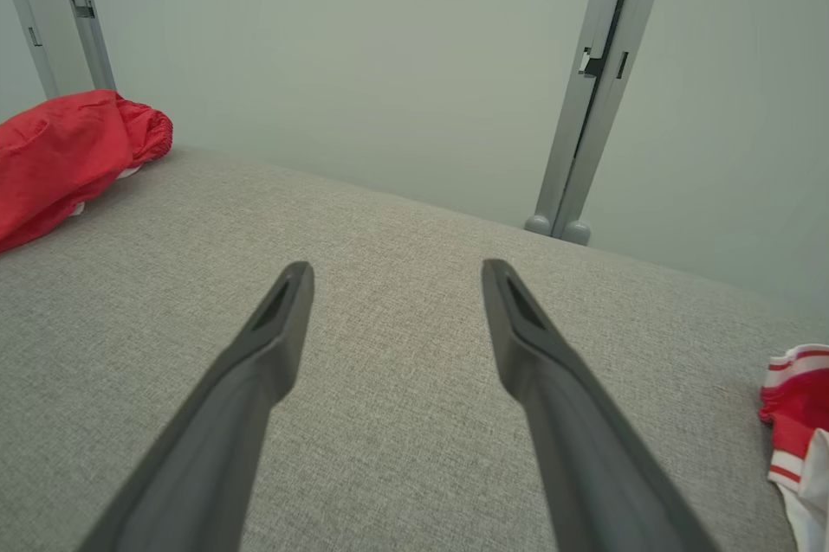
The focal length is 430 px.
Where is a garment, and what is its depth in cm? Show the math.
Position in the image: (68, 144)
Endpoints: (14, 116), (75, 208)
Apparent span = √((75 − 14)² + (208 − 116)²) = 110 px
True span ≈ 9.3 cm
Distance = focal length × true span ÷ apparent span = 430 × 9.3 ÷ 110 = 36.4 cm
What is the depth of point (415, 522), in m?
0.183
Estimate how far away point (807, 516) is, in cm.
18.8
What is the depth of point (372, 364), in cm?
25.0
